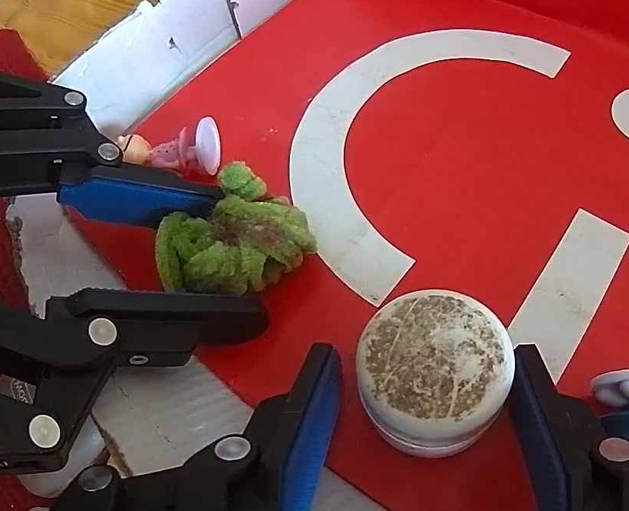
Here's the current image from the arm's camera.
> the depth at the spot at pixel 257,257 in millimetres? Reply in plain English.
It's 125 millimeters away.
> Order the spot at pixel 51,182 and the spot at pixel 39,448 by distance to the camera: which is closest? Reply in plain English.
The nearer one is the spot at pixel 39,448.
> What is the depth value of the spot at pixel 20,360 in millimetres? Reply in plain English.
90 millimeters or so.
> At what distance from the camera does the spot at pixel 599,408 appear in millimetres? Reply in plain English.
Roughly 104 millimeters from the viewpoint.
